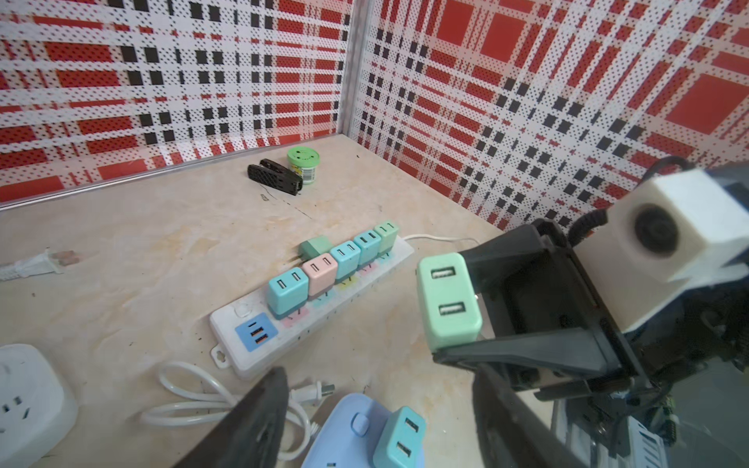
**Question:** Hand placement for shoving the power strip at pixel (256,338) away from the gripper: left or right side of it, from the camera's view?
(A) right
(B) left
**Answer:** A

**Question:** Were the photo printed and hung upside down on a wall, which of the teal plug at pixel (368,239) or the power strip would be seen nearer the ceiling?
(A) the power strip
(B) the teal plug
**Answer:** A

